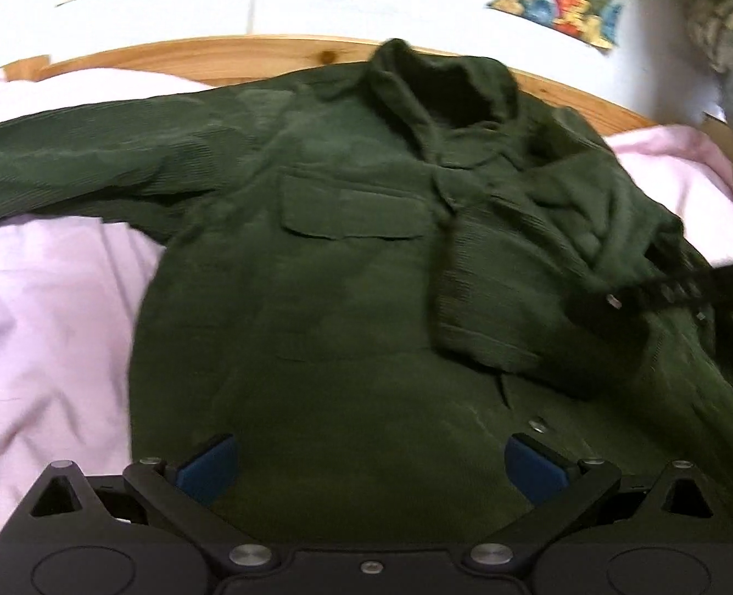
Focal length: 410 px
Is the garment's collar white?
No, it's dark green

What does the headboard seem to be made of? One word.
Wood

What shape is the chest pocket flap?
Roughly rectangular

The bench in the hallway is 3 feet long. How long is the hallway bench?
The hallway bench is 3 feet long.

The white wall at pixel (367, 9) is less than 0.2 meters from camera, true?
no

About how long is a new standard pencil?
About 19 cm

